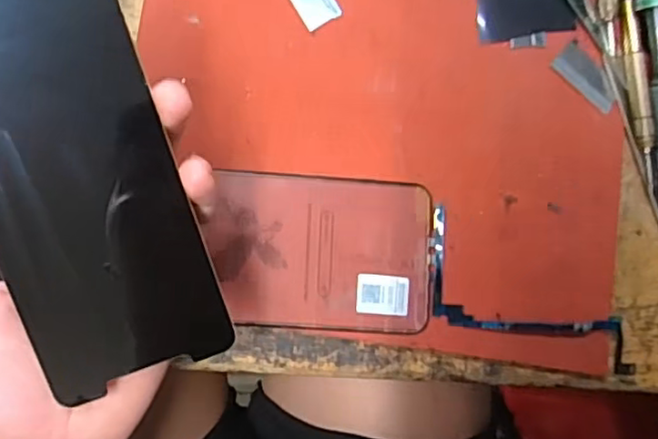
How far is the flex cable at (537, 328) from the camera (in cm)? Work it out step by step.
Endpoints: (431, 230), (619, 351)
True size: about 11.0 cm
Size in the image = sqrt((619 - 431)^2 + (351 - 230)^2) = 224 px
Focal length: about 620 px
Depth = focal length * true size / size in the image = 620 * 11.0 / 224 = 30.4 cm
